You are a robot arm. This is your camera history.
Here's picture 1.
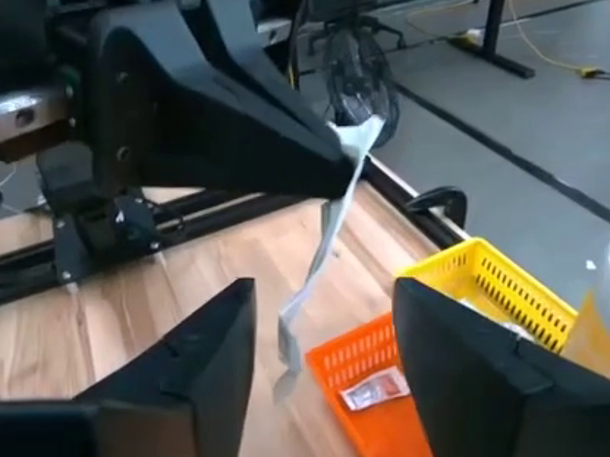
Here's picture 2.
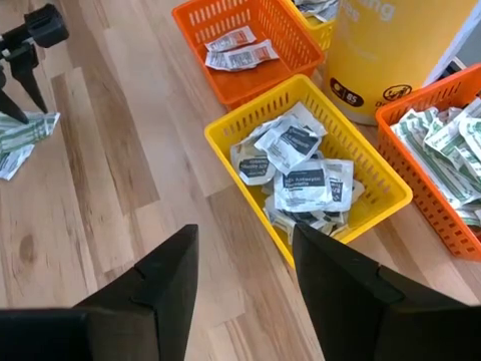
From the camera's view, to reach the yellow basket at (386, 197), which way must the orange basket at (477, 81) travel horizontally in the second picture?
left
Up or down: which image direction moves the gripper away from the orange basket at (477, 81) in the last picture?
down
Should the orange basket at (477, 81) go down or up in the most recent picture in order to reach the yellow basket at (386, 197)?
down
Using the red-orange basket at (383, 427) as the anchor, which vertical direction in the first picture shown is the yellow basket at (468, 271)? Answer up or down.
up
